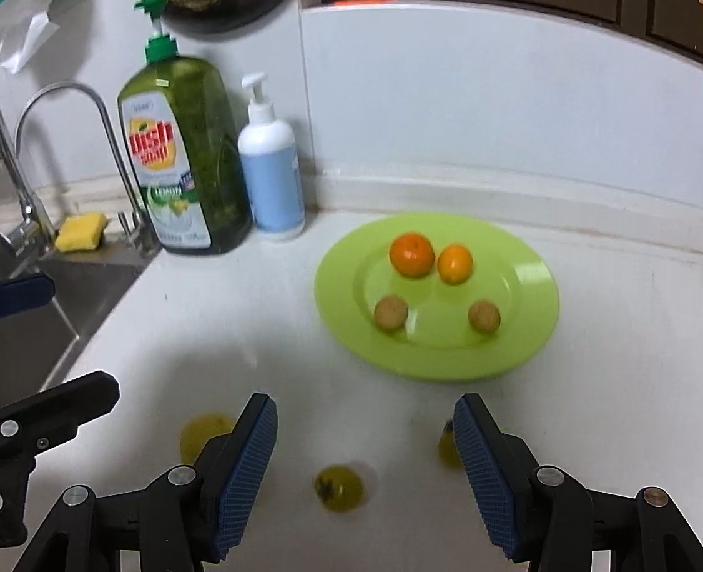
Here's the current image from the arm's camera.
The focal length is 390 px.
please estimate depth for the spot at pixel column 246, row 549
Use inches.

7.4in

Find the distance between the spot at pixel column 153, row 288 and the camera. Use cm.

38.6cm

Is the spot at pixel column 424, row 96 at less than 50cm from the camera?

Yes

